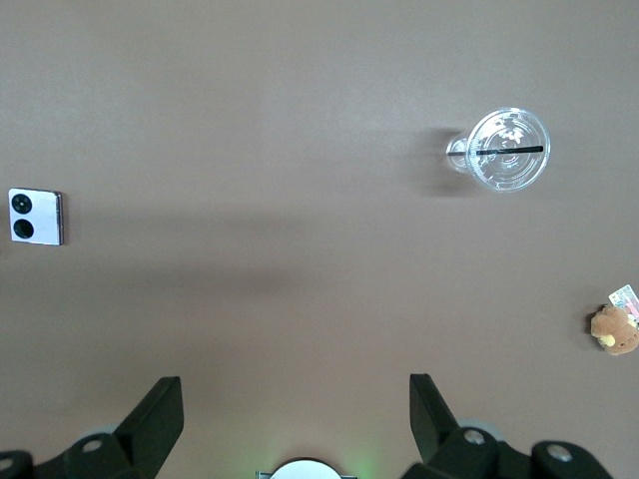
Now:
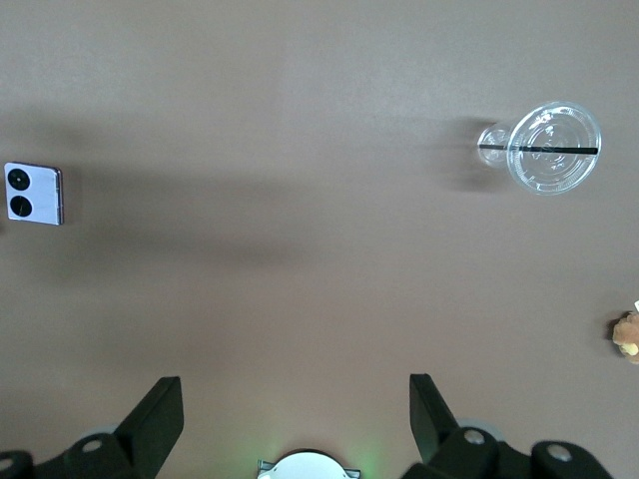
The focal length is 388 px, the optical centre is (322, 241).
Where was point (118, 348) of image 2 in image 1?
[116, 363]
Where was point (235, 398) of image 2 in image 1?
[230, 408]
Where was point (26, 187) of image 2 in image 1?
[28, 210]
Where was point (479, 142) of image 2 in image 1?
[448, 150]
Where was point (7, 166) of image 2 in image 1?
[11, 191]
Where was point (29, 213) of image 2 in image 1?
[31, 234]
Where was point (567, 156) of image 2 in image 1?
[521, 155]
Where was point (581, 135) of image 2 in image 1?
[531, 135]
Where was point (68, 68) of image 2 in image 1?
[67, 100]
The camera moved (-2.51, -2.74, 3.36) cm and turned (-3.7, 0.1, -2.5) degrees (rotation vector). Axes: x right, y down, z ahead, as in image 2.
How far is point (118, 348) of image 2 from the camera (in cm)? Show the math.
Same point in image 1: (116, 363)
Lens distortion: small
With the camera's turn undone = (116, 363) rotated by (3.7, -0.1, 2.5) degrees = (114, 327)
Shift in y = 327 − 348 = -21 px
Pixels from centre = 327 − 241 = 86 px
Depth = (focal length × move down − pixels from centre × move ahead) / shift = (388 × (-2.74) − 86 × 3.36) / (-21) = (-1063.12 − 288.96) / (-21) = -1352.08 / (-21) = 64.4 cm
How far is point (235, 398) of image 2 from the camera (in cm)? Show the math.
Same point in image 1: (230, 408)
Lens distortion: small
With the camera's turn undone = (230, 408) rotated by (3.7, -0.1, 2.5) degrees = (225, 375)
Shift in y = 375 − 398 = -23 px
Pixels from centre = 375 − 241 = 134 px
Depth = (focal length × move down − pixels from centre × move ahead) / shift = (388 × (-2.74) − 134 × 3.36) / (-23) = (-1063.12 − 450.24) / (-23) = -1513.36 / (-23) = 65.8 cm
